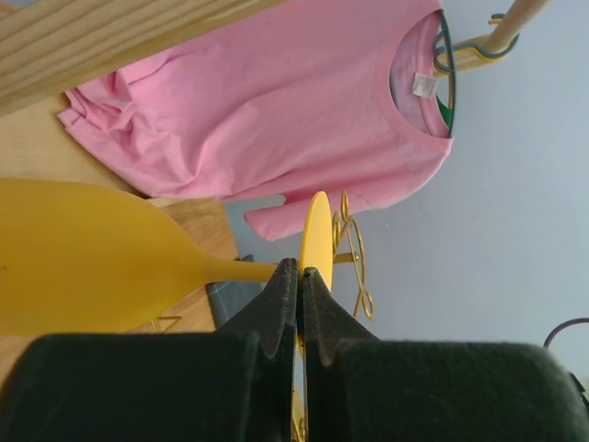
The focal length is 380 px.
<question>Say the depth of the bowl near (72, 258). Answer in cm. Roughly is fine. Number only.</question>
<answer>13</answer>
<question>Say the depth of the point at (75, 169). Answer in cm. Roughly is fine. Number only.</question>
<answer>49</answer>
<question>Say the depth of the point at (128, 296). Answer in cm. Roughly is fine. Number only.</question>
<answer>13</answer>
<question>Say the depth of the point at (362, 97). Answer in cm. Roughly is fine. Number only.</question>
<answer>58</answer>
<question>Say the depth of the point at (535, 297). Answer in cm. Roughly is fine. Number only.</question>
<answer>73</answer>
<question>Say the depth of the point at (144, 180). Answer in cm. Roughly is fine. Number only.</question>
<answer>54</answer>
